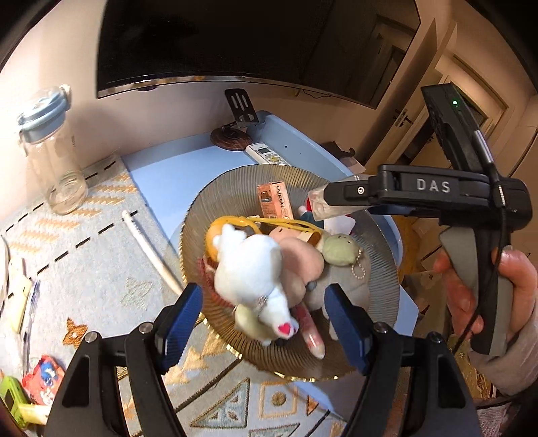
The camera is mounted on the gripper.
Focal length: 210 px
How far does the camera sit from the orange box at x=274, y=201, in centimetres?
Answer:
25.5 cm
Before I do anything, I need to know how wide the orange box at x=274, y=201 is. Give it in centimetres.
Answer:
4.0 cm
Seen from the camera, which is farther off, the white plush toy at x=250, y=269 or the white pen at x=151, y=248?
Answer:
the white pen
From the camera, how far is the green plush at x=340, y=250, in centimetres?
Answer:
20.9 cm
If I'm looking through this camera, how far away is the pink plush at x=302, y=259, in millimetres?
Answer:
204 mm
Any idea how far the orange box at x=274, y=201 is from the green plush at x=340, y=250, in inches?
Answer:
3.9 in
